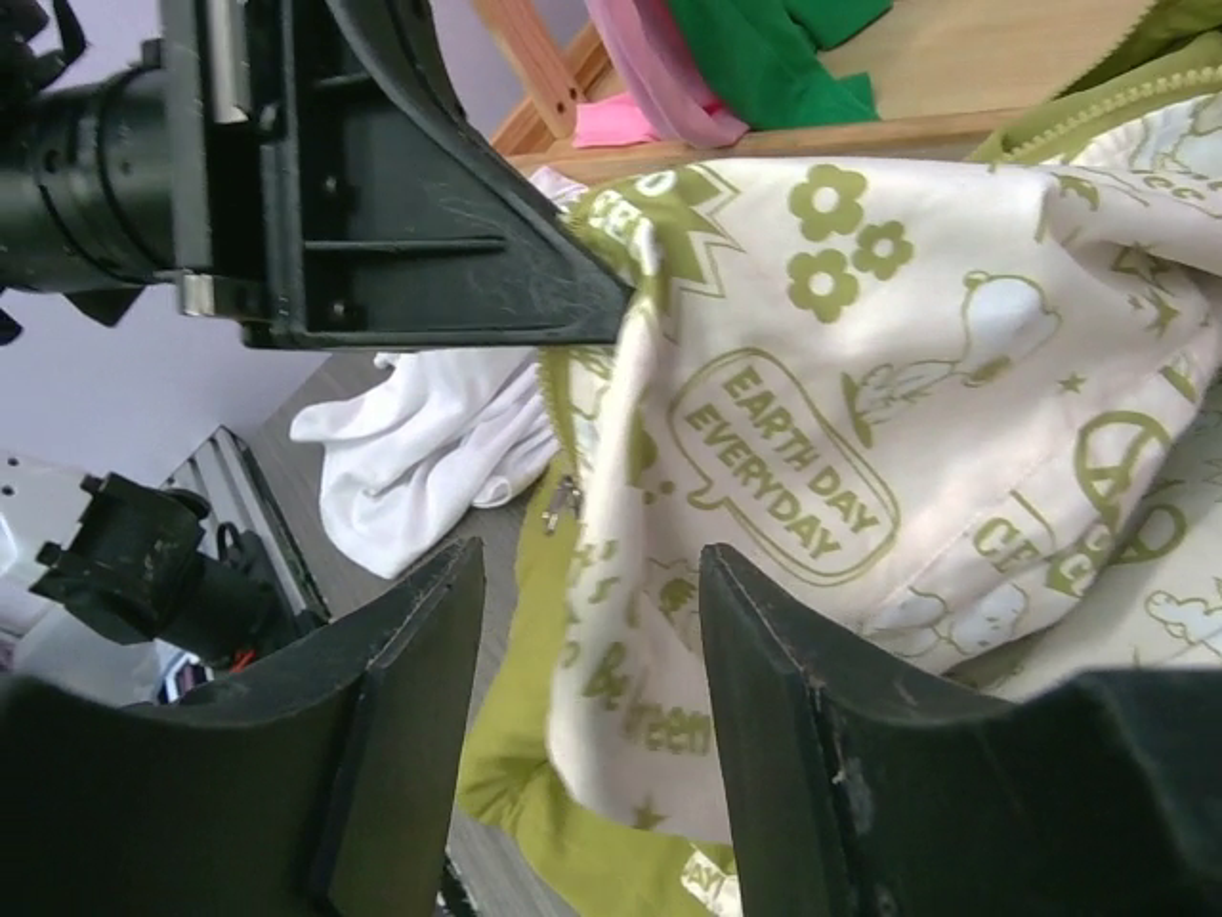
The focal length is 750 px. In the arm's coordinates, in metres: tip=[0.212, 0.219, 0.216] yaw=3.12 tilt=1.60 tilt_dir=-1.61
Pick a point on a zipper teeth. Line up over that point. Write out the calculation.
Zipper teeth: at (1066, 125)
Where the gripper would land: (622, 590)
Gap right in the picture ≈ 0.138 m
Gap up in the picture ≈ 0.143 m
Picture right, in the arm's axes = (cos(yaw), sin(yaw)) = (cos(3.12), sin(3.12)) = (-1.000, 0.022)
Picture up, in the arm's axes = (-sin(yaw), cos(yaw)) = (-0.022, -1.000)
Move = gap right × picture right + gap up × picture up = 0.138 × (-1.000, 0.022) + 0.143 × (-0.022, -1.000) = (-0.141, -0.140) m
Target = tip + move = (0.212, 0.219) + (-0.141, -0.140) = (0.071, 0.079) m
Length of the move = √((-0.141)² + (-0.140)²) = 0.199 m
Lined up before the move (within 0.02 m)? 0.199 ≥ 0.02, so no
